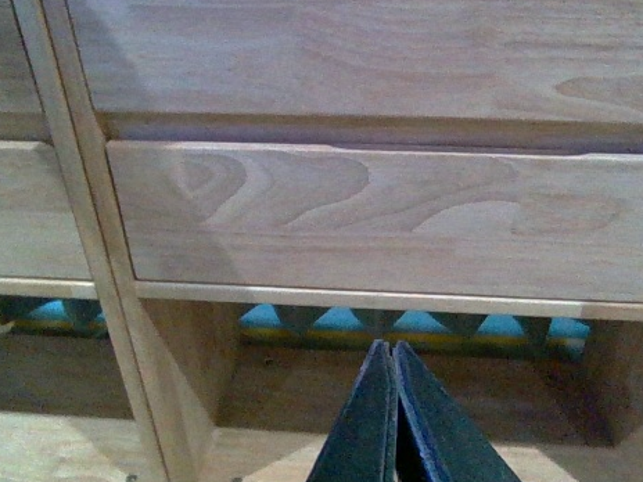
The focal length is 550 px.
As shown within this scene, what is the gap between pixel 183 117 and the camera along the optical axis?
1.352 feet

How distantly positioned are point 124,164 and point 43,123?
66mm

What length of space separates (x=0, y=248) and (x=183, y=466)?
0.321 m

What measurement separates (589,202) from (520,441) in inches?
16.98

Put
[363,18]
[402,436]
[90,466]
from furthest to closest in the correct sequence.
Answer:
[90,466]
[363,18]
[402,436]

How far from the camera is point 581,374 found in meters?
0.805

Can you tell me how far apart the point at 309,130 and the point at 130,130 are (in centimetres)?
13.8

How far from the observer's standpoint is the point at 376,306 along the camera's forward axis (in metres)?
0.474

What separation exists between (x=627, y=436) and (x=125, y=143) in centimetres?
66.8

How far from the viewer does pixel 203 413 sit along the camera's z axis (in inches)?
27.66

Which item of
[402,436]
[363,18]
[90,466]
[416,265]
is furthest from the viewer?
[90,466]

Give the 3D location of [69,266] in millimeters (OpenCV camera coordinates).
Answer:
(-220, 22, 490)

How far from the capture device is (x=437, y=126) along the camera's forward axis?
0.393 meters

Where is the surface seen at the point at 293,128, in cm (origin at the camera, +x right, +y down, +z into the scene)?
(-2.1, -8.3, 40.6)

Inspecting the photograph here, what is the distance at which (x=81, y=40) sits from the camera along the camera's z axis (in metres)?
0.383

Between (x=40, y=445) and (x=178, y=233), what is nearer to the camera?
(x=178, y=233)

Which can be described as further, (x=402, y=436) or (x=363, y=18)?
(x=363, y=18)

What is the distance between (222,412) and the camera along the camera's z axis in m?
0.769

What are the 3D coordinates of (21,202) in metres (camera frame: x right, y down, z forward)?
(-0.246, -0.031, 0.460)

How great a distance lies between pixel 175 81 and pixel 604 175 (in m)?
0.315

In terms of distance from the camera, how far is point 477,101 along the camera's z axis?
1.223 ft

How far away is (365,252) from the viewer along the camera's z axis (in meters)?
0.450

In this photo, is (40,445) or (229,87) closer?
(229,87)
